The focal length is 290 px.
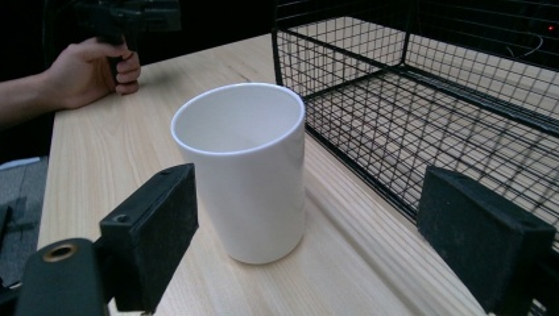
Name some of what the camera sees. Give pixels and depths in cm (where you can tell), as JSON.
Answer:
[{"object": "basket", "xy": [423, 111]}, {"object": "cup", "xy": [243, 173], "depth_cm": 13.7}]

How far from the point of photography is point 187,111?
0.552 feet

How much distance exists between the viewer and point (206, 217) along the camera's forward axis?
235 millimetres

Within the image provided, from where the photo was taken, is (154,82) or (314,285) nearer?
(314,285)

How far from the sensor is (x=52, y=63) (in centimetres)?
39.5

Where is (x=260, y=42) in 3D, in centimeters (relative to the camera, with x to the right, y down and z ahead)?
(-3.7, -22.9, 56.9)

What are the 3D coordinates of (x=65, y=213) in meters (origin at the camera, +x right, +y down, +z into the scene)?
(-0.190, 0.050, 0.252)

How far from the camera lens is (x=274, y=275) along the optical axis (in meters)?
0.19

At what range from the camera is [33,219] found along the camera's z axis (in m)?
1.16

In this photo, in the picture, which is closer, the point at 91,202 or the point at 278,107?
the point at 278,107

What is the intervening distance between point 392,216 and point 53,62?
0.45 meters

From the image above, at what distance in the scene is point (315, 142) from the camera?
30.1 centimetres

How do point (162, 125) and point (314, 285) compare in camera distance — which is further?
point (162, 125)

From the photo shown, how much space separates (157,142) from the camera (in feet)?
1.07

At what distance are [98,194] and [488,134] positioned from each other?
386mm

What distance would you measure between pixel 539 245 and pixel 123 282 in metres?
0.09

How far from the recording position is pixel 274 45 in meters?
0.31

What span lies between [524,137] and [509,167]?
5.7 cm
